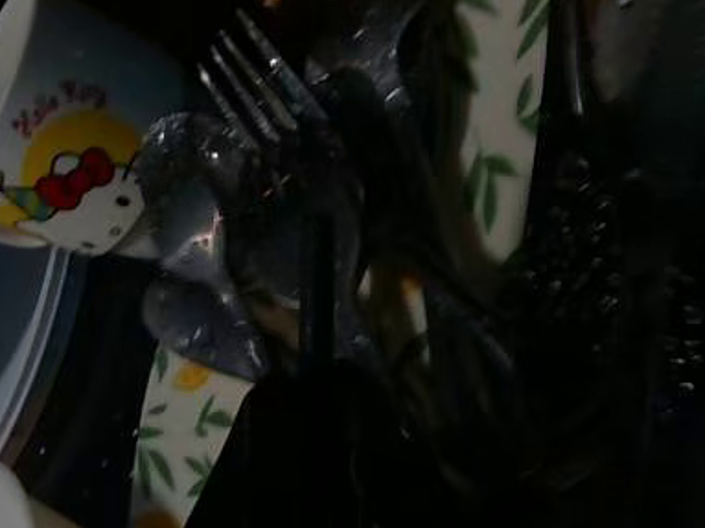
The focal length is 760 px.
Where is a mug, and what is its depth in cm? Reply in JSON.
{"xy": [65, 91], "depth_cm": 23.1}
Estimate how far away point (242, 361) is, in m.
0.14
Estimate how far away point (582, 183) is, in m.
0.11
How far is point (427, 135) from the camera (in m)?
0.14
